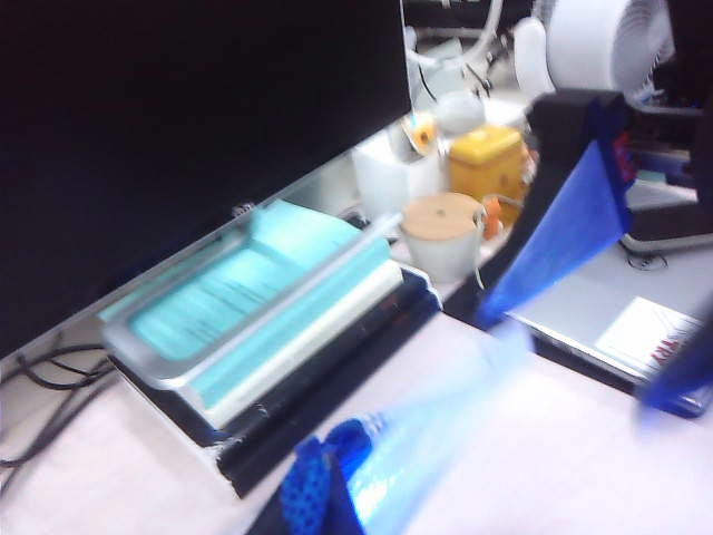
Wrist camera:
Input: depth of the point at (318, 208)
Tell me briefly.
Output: The point at (318, 208) sits about 0.792 m away.
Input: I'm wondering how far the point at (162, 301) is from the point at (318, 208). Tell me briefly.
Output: The distance is about 0.331 m.
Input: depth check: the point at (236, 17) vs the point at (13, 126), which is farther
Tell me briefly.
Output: Probably the point at (236, 17).
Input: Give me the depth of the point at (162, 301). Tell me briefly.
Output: About 0.516 m from the camera.
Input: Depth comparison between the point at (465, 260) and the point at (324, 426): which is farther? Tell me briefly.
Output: The point at (465, 260) lies farther out.
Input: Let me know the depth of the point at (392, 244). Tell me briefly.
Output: Around 0.643 m.
